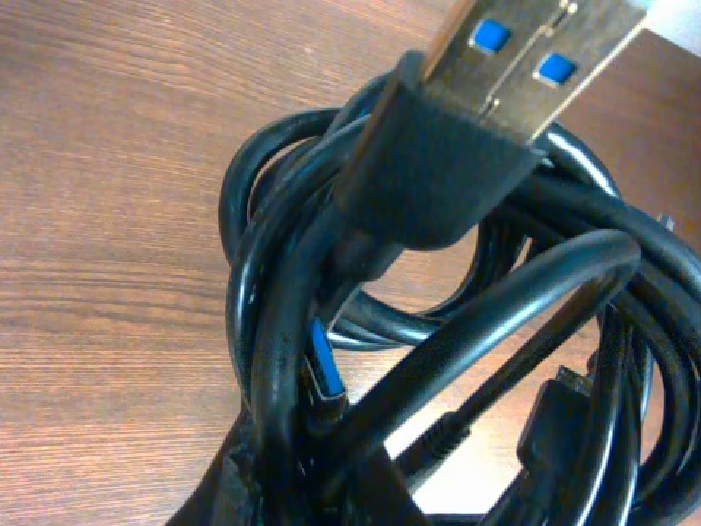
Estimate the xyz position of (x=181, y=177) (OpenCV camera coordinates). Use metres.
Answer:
(-0.115, -0.058, 0.316)

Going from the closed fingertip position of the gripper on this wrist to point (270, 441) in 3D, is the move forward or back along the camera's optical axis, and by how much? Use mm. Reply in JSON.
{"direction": "back", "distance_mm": 20}

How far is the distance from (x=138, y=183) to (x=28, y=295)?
0.310 feet

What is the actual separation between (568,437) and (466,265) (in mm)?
343

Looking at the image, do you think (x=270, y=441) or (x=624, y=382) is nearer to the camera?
(x=270, y=441)

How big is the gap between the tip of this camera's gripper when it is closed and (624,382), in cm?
6.8

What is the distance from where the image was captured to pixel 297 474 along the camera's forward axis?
0.08 metres

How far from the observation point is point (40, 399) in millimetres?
257

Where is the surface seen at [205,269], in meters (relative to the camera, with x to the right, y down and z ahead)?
(-0.099, 0.004, 0.317)

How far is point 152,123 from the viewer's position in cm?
31.0

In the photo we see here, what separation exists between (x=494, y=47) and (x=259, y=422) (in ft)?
0.22

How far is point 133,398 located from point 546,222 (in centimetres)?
27.0

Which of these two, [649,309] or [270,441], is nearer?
[270,441]

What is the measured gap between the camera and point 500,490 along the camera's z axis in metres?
0.43

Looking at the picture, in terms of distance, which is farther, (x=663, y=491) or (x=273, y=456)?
(x=663, y=491)

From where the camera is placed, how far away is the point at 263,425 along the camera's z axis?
7.7cm

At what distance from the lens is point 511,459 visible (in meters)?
0.45

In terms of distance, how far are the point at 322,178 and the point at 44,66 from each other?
0.926ft

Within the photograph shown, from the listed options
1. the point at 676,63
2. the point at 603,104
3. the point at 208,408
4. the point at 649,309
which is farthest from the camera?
the point at 676,63

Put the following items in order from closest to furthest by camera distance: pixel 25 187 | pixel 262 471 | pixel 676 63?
pixel 262 471, pixel 25 187, pixel 676 63

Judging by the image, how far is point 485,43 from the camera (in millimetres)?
64

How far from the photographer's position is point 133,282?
0.29 m

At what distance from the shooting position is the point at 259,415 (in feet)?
0.26

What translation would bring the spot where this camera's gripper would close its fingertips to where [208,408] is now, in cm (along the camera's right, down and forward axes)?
(-8.6, 6.2, 21.2)

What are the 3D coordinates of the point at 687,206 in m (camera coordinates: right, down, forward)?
(0.457, -0.077, 0.675)

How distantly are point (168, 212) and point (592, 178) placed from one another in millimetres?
273

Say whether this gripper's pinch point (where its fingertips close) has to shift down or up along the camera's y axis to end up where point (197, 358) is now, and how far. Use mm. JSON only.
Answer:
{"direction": "down", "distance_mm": 29}
